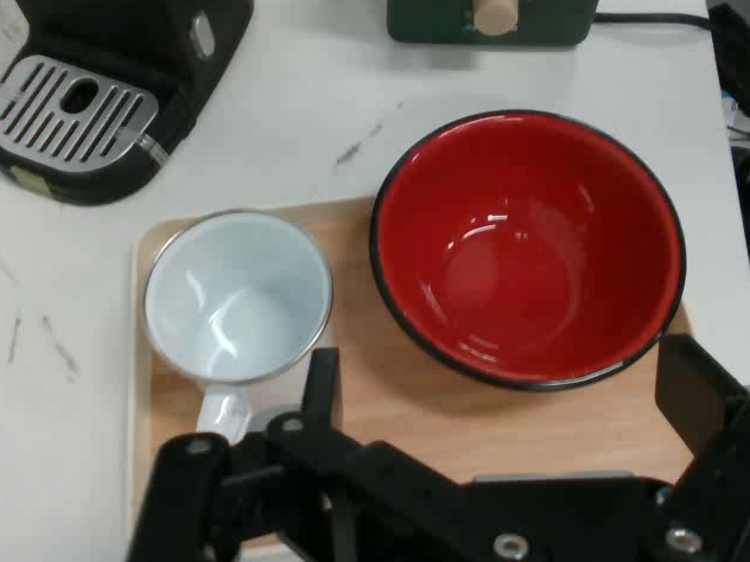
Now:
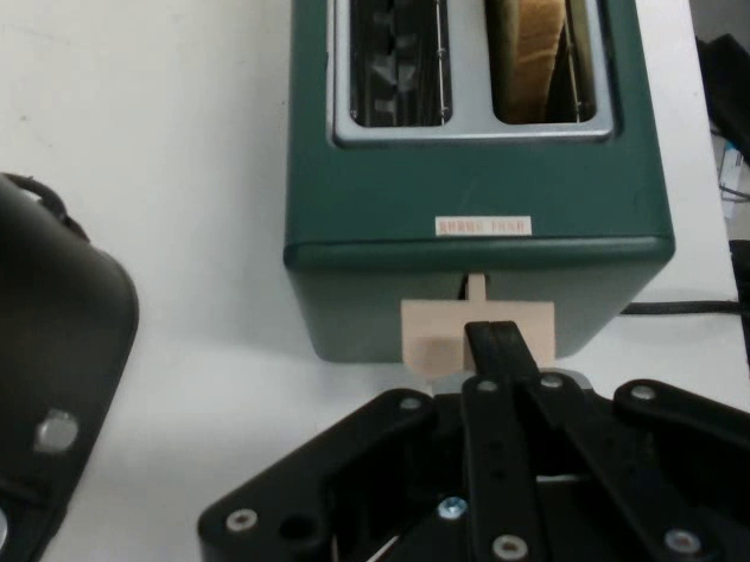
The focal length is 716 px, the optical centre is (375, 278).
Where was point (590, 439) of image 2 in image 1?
on the gripper
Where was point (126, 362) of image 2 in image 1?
[244, 36]
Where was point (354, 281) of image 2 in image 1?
out of view
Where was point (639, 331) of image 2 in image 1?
[632, 37]
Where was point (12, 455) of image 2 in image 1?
[181, 23]
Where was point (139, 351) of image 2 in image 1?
[254, 31]
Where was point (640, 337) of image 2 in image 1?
[633, 40]
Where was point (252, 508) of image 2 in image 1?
on the gripper
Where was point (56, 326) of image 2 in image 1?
out of view
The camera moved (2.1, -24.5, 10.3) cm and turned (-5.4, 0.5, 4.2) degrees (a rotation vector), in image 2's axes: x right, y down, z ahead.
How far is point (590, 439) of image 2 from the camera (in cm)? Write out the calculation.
Match in image 1: it moves with the camera, so can't triangulate
Estimated depth ≈ 12.4 cm
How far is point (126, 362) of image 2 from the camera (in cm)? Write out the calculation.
Match in image 1: (244, 36)
Lens distortion: small
With the camera's turn undone = (244, 36) rotated by (5.4, -0.5, -4.2) degrees = (212, -31)
Parallax in y = -31 − 362 = -393 px
Pixels from centre = -31 − 278 = -309 px
Depth = (focal length × move down − pixels from centre × move ahead) / parallax = (716 × (-24.5) − (-309) × 10.3) / (-393) = (-17542 − (-3182.7)) / (-393) = -14359.3 / (-393) = 36.5 cm
